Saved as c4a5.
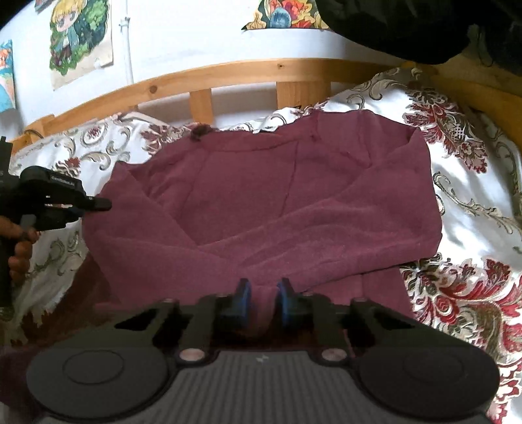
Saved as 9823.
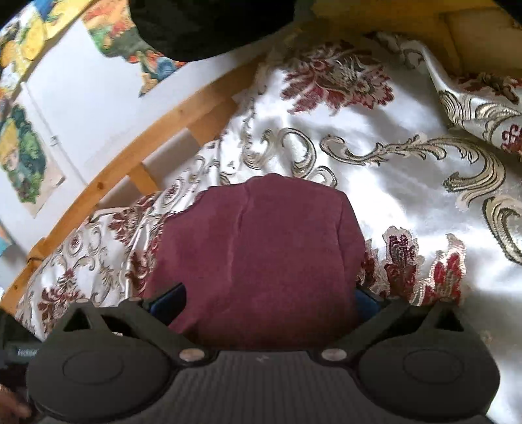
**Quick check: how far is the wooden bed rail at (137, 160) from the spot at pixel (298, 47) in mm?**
~438 mm

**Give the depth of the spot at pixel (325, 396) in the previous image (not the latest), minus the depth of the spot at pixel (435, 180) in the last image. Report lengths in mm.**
-98 mm

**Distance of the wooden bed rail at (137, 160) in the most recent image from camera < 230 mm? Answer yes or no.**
No

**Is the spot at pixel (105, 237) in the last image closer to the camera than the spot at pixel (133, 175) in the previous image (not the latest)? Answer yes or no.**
No

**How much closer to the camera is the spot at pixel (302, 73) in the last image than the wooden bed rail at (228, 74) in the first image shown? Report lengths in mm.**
165 mm

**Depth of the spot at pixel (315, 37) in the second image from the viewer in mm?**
~305 mm

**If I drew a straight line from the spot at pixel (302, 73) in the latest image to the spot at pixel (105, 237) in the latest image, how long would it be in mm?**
~562 mm

